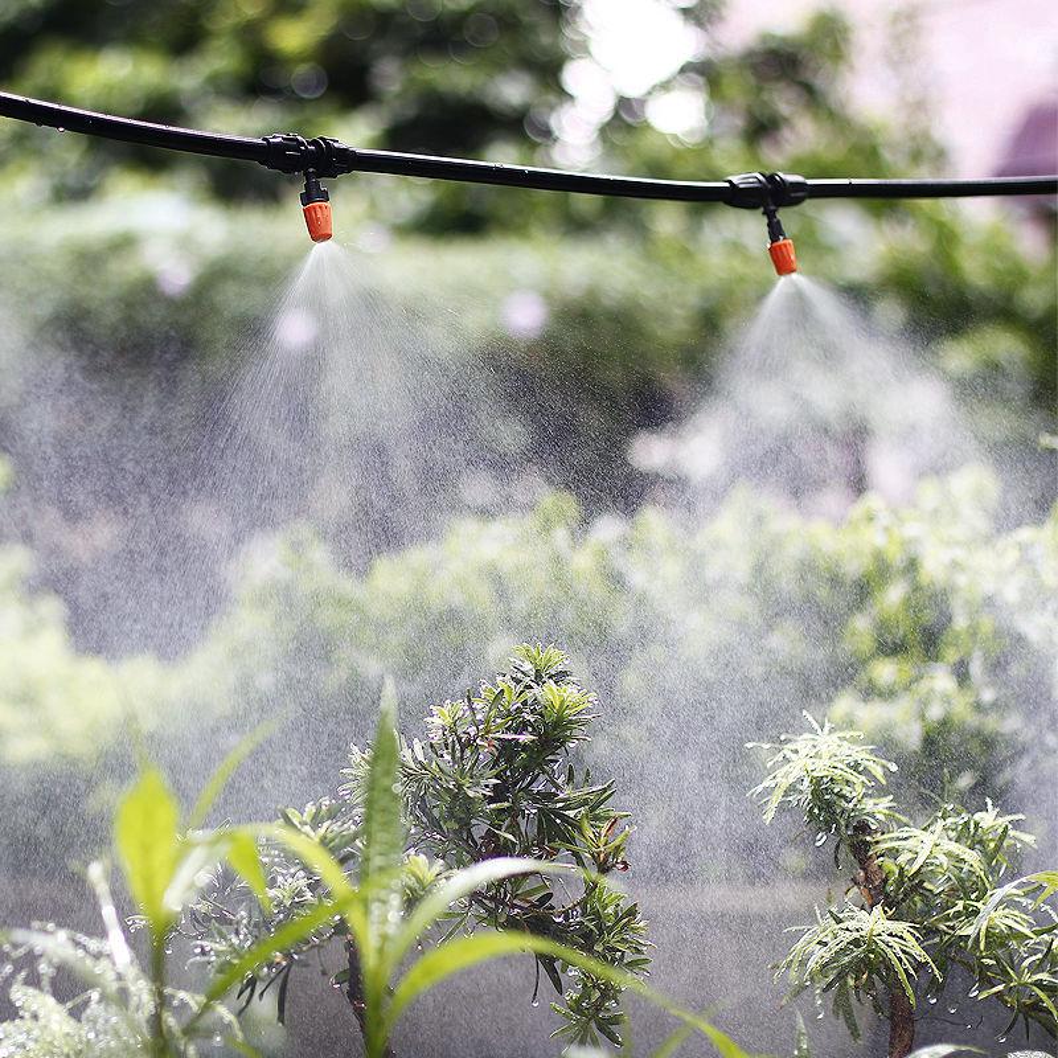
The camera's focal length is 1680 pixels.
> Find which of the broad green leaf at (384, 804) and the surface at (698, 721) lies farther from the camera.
The surface at (698, 721), by depth.
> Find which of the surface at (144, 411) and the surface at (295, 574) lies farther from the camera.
The surface at (144, 411), by depth.
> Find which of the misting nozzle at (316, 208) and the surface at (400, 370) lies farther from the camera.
The surface at (400, 370), by depth.
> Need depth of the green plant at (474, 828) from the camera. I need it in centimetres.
79.9 cm.
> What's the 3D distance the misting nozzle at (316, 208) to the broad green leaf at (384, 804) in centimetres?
About 29.6 cm apart.
